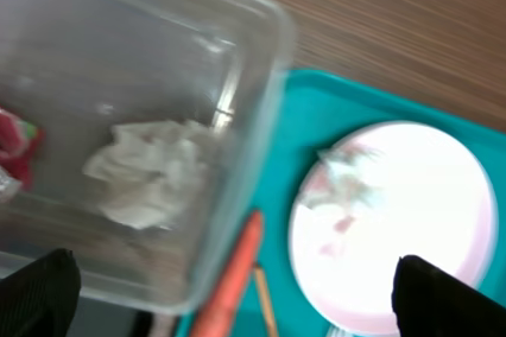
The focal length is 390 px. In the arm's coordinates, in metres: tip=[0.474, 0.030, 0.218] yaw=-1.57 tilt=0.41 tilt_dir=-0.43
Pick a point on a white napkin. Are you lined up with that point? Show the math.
White napkin: at (150, 166)
Where the gripper would land: (190, 159)
Offset right in the picture ≈ -0.028 m
Offset up in the picture ≈ -0.006 m
Picture right, in the arm's axes = (cos(yaw), sin(yaw)) = (cos(-1.57), sin(-1.57)) = (0.001, -1.000)
Picture up, in the arm's axes = (-sin(yaw), cos(yaw)) = (1.000, 0.001)
Move = offset right × picture right + offset up × picture up = -0.028 × (0.001, -1.000) + (-0.006) × (1.000, 0.001) = (-0.006, 0.028) m
Goal = tip + move = (0.474, 0.030) + (-0.006, 0.028) = (0.468, 0.058) m
Length of the move = √((-0.006)² + 0.028²) = 0.029 m
Lined up (within 0.02 m)? 0.029 ≥ 0.02, so no
